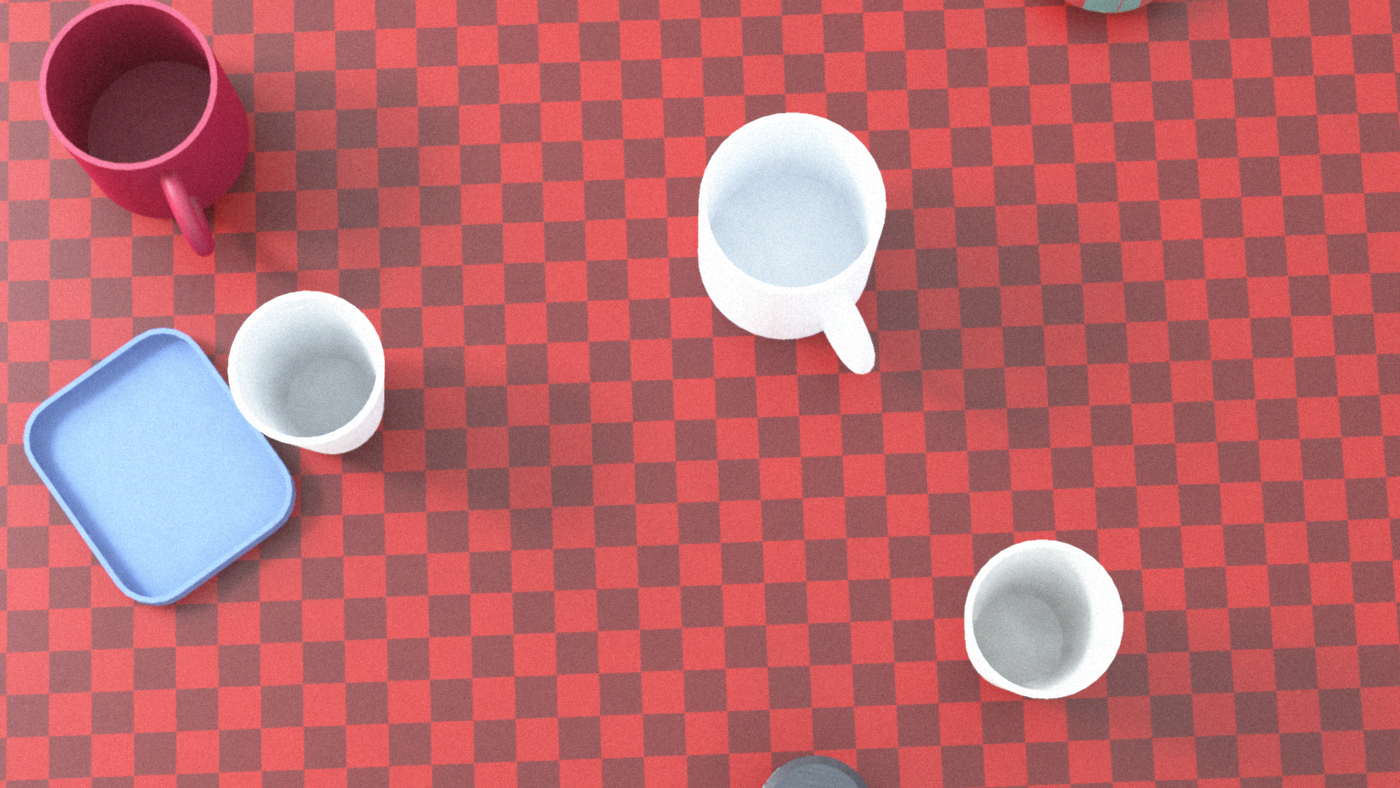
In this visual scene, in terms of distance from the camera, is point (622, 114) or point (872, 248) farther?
point (622, 114)

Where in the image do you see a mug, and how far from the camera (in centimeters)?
(144,109), 146.5 centimeters

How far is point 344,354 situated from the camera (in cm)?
143.4

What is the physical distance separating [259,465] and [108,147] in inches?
7.20

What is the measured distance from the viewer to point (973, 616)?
54.05 inches

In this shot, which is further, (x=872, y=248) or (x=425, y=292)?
(x=425, y=292)

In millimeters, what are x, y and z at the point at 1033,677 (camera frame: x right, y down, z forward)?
(165, 140, 1418)

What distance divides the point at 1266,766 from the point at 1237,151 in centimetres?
31.3

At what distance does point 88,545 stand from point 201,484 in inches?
2.48

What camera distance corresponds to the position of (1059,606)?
55.46 inches

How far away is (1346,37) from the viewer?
4.850 ft

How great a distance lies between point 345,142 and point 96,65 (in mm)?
130

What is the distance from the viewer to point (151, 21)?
1.40m

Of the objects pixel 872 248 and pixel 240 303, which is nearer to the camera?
pixel 872 248

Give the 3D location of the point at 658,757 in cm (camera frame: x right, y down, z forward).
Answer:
(-2.1, 18.0, 141.5)

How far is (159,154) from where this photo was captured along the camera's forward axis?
1461 mm

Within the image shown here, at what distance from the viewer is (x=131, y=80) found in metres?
1.47

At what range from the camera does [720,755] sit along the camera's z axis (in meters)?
1.42
